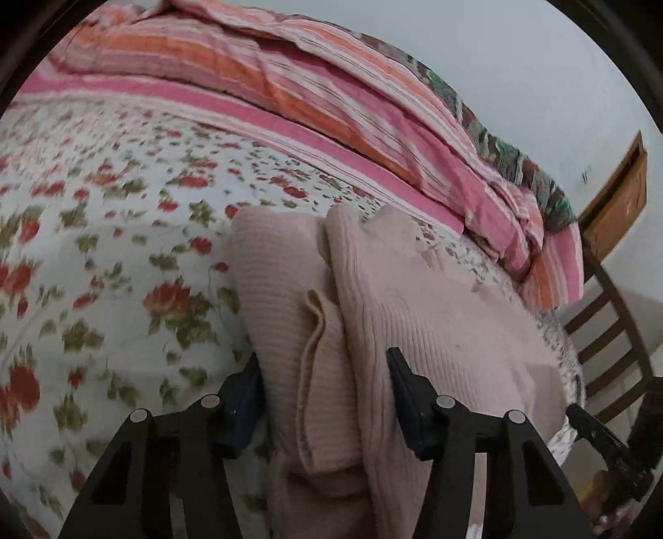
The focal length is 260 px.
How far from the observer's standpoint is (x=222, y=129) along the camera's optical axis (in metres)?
0.258

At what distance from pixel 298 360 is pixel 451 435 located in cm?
6.3

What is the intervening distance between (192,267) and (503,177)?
76.1cm

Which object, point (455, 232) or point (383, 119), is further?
point (455, 232)

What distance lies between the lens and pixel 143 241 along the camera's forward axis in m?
0.109

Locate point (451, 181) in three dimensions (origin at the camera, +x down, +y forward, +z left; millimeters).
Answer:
(-204, 418, -239)

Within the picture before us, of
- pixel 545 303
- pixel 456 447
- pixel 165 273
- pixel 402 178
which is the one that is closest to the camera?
pixel 456 447

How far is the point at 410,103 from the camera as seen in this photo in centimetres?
32.4

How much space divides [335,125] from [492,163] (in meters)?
0.469

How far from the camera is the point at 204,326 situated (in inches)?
4.07

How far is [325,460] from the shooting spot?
0.078 metres

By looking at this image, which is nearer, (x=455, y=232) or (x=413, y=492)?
(x=413, y=492)

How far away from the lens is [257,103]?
316mm

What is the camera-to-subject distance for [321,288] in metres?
0.115

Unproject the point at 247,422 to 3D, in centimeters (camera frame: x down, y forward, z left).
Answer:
(4.8, 7.9, 2.9)

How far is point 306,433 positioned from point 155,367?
0.064 metres

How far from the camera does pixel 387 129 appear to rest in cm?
35.4
